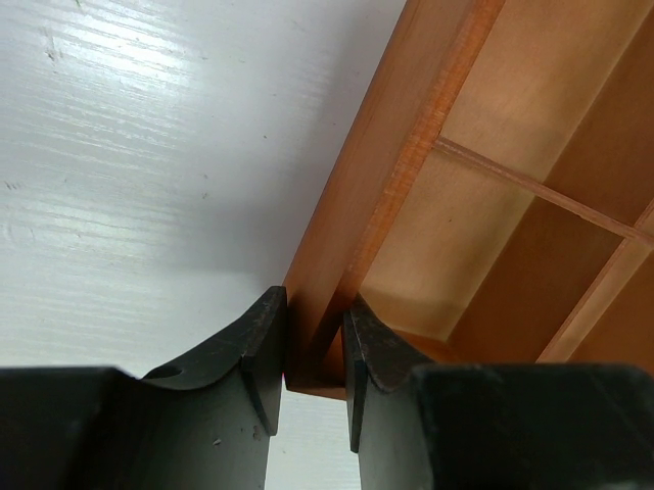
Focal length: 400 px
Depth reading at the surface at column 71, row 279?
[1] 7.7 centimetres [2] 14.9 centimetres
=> [2]
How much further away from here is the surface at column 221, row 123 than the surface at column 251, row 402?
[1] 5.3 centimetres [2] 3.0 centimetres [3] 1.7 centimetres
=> [1]
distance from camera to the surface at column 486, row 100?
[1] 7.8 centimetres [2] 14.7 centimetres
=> [2]
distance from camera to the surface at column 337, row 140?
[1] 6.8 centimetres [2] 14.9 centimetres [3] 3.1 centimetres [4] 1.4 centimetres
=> [2]
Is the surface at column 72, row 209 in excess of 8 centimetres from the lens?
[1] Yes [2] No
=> [1]
